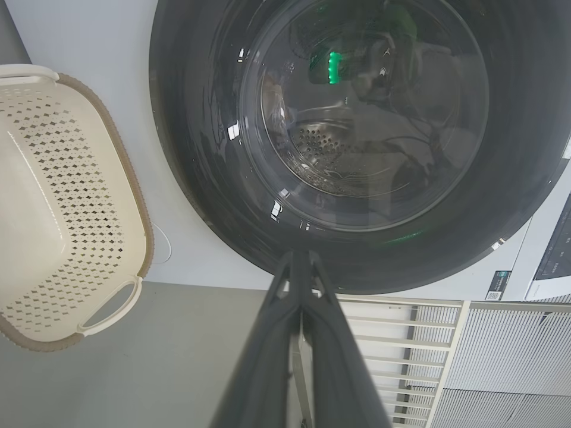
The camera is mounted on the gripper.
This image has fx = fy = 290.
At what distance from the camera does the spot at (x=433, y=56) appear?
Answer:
29.3 centimeters
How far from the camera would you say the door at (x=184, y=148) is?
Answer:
35.8 centimeters
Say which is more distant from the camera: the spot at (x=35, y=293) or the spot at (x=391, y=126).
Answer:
the spot at (x=35, y=293)
